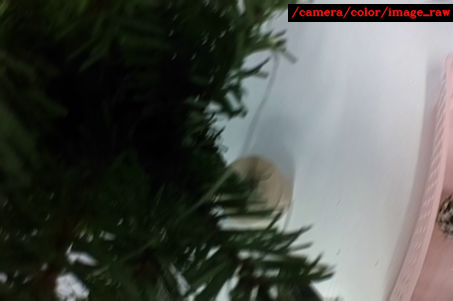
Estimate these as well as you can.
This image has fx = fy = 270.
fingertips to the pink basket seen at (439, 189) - 18.8 centimeters.
